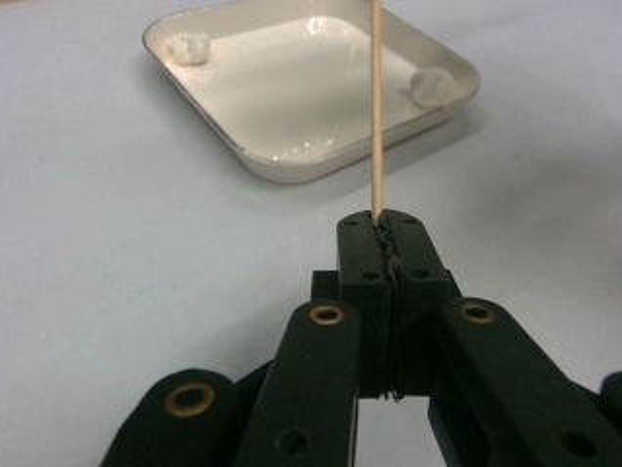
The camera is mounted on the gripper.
(1) Need to know the nearer one: the spot at 84,329 or the tray seen at 245,154.
Solution: the spot at 84,329
(2) Need to know the nearer one: the spot at 137,228 or the spot at 543,67.
Solution: the spot at 137,228
(3) Need to know the nearer one: the spot at 492,253 or the spot at 255,90.
Solution: the spot at 492,253
(4) Need to know the nearer one: the spot at 185,133 or the spot at 214,22.
Solution: the spot at 185,133
(5) How far is it from the spot at 214,22 over to the tray seen at 245,154?
Solution: 0.132 m
